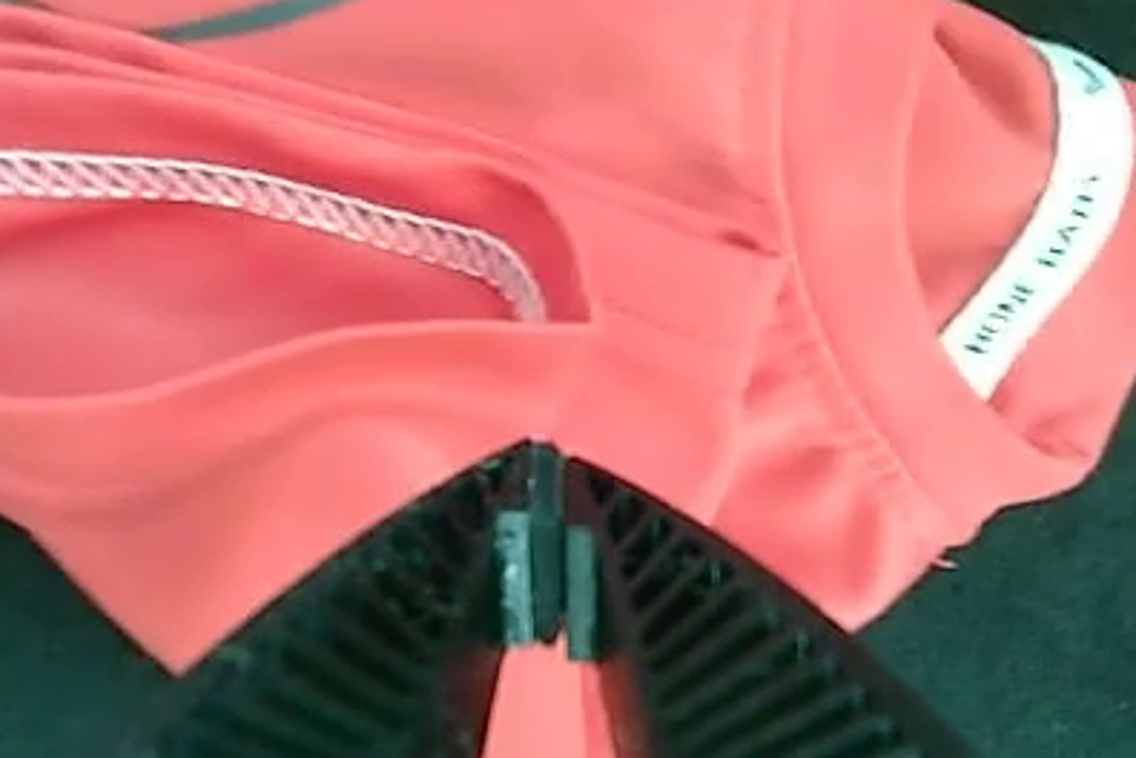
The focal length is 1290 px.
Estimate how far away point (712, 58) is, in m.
0.145
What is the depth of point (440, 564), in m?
0.111
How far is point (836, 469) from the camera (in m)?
0.161
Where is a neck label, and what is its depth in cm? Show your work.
Pixel: (1045, 248)
Endpoints: (996, 389), (1094, 62)
Apparent span = sqrt((1094 - 996)^2 + (389 - 62)^2) = 341 px
Physical span ≈ 4.1 cm
Distance from the camera = focal length * physical span / apparent span = 1290 * 4.1 / 341 = 15.5 cm
